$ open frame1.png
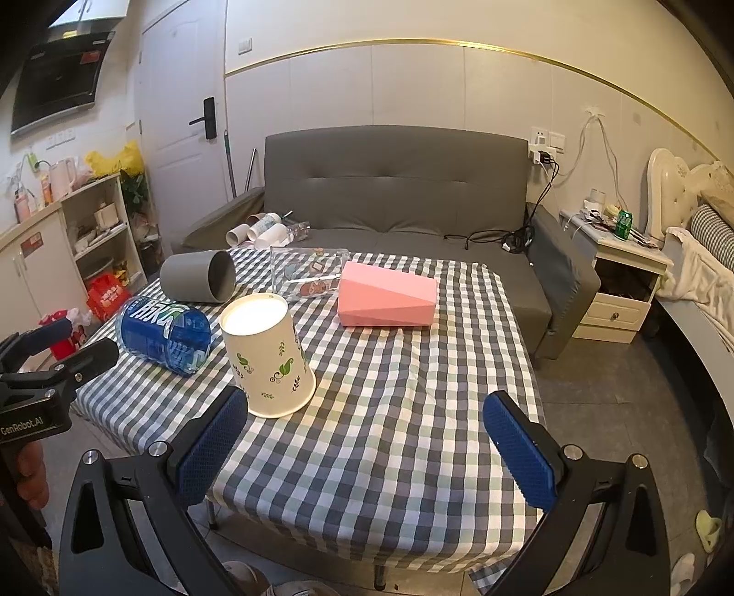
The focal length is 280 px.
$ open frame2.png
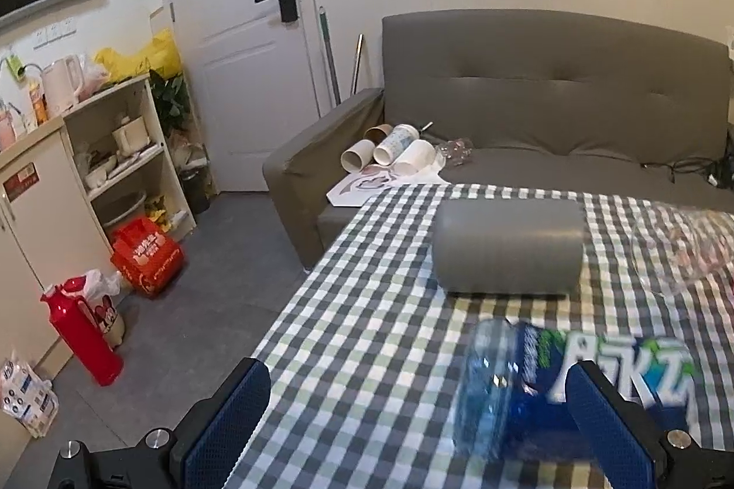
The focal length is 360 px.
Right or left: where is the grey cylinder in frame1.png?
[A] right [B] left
B
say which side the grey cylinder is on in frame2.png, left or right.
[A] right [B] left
A
